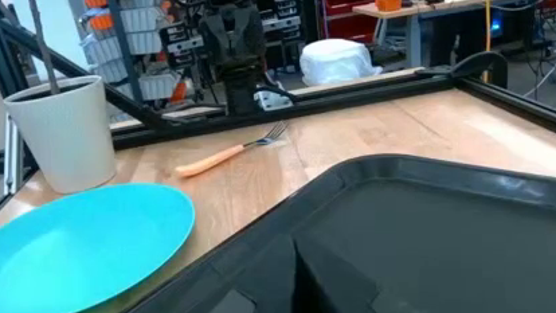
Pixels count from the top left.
For this image, determine the depth of pixel (528, 290). No need to be exact. Answer: about 0.31 m
Depth to pixel (43, 70), please. No need to be exact. Answer: about 0.65 m
What's the depth to pixel (490, 172)? No need to be exact. Answer: about 0.43 m
So is pixel (114, 23) further from the camera than 1 m, would you say? Answer: yep
Camera distance of pixel (6, 176)? No need to be exact. Answer: about 0.60 m
